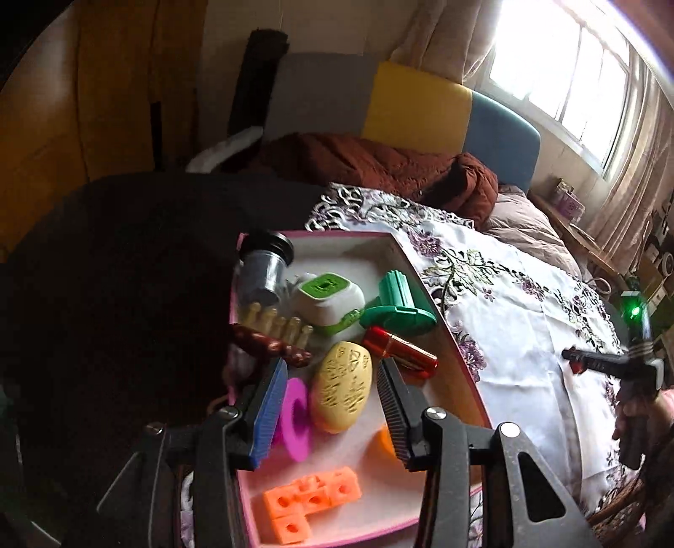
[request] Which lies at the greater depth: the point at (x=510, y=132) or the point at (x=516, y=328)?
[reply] Measured from the camera, the farther of the point at (x=510, y=132) and the point at (x=516, y=328) is the point at (x=510, y=132).
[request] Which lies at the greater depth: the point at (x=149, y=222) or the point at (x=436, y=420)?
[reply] Measured from the camera, the farther of the point at (x=149, y=222) and the point at (x=436, y=420) is the point at (x=149, y=222).
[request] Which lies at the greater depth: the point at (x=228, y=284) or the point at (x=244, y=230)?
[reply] Measured from the camera, the farther of the point at (x=228, y=284) and the point at (x=244, y=230) is the point at (x=244, y=230).
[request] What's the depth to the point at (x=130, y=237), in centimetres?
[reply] The point at (x=130, y=237) appears at a camera distance of 28.8 cm.
